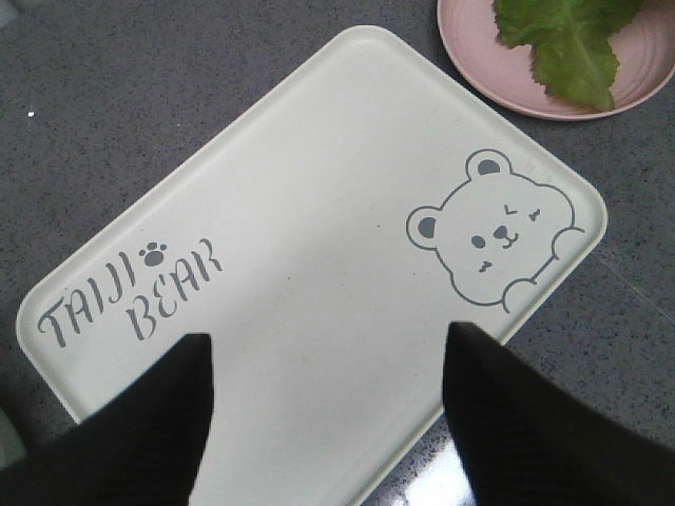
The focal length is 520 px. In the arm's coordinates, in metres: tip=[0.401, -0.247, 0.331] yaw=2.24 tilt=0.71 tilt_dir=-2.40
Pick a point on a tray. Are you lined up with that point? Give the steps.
Tray: pixel (369, 210)
Where the gripper would land if it went straight down: (337, 392)
Error right in the image ~ 0.025 m
Error up in the image ~ 0.133 m
Image right, in the arm's axes = (cos(yaw), sin(yaw)) = (cos(2.24), sin(2.24)) = (-0.620, 0.784)
Image up, in the arm's axes = (-sin(yaw), cos(yaw)) = (-0.784, -0.620)
Move = error right * image right + error up * image up = 0.025 * (-0.620, 0.784) + 0.133 * (-0.784, -0.620) = (-0.120, -0.063) m
Goal = tip + move = (0.401, -0.247) + (-0.120, -0.063) = (0.281, -0.310) m
Length of the move = sqrt((-0.120)**2 + (-0.063)**2) = 0.136 m
Lined up (within 0.02 m)? 0.136 >= 0.02, so no
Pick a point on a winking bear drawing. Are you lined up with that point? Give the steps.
Winking bear drawing: pixel (493, 234)
Where the gripper would land if it went straight down: (337, 392)
Error right in the image ~ 0.116 m
Error up in the image ~ 0.112 m
Image right, in the arm's axes = (cos(yaw), sin(yaw)) = (cos(2.24), sin(2.24)) = (-0.620, 0.784)
Image up, in the arm's axes = (-sin(yaw), cos(yaw)) = (-0.784, -0.620)
Move = error right * image right + error up * image up = 0.116 * (-0.620, 0.784) + 0.112 * (-0.784, -0.620) = (-0.160, 0.022) m
Goal = tip + move = (0.401, -0.247) + (-0.160, 0.022) = (0.241, -0.225) m
Length of the move = sqrt((-0.160)**2 + 0.022**2) = 0.162 m
Lined up (within 0.02 m)? 0.162 >= 0.02, so no
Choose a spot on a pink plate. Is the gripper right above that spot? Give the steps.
Pink plate: pixel (498, 69)
Where the gripper would land if it went straight down: (337, 392)
Error right in the image ~ 0.134 m
Error up in the image ~ 0.256 m
Image right, in the arm's axes = (cos(yaw), sin(yaw)) = (cos(2.24), sin(2.24)) = (-0.620, 0.784)
Image up, in the arm's axes = (-sin(yaw), cos(yaw)) = (-0.784, -0.620)
Move = error right * image right + error up * image up = 0.134 * (-0.620, 0.784) + 0.256 * (-0.784, -0.620) = (-0.284, -0.054) m
Goal = tip + move = (0.401, -0.247) + (-0.284, -0.054) = (0.117, -0.301) m
Length of the move = sqrt((-0.284)**2 + (-0.054)**2) = 0.289 m
Lined up (within 0.02 m)? 0.289 >= 0.02, so no
